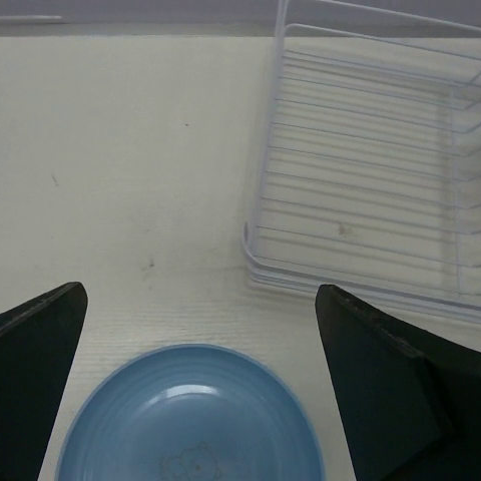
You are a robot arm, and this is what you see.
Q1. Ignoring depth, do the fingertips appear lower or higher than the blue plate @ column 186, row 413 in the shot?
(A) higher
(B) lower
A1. A

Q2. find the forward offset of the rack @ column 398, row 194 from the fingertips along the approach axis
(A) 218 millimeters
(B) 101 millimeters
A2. A

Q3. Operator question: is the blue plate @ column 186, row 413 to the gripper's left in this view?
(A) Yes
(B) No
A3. A

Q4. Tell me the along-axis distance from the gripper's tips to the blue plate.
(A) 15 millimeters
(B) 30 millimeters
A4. A

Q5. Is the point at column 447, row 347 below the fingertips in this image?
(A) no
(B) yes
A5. B

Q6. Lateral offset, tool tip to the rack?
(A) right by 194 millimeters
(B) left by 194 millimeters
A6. A

